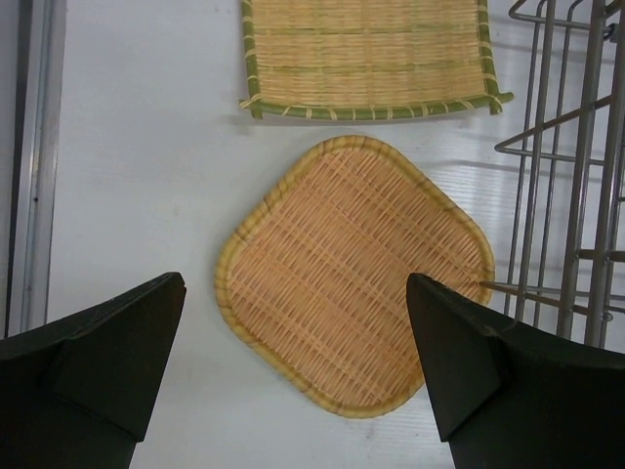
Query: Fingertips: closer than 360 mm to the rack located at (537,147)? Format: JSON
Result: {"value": true}
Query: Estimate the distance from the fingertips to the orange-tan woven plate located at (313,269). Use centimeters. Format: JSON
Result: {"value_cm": 17.4}
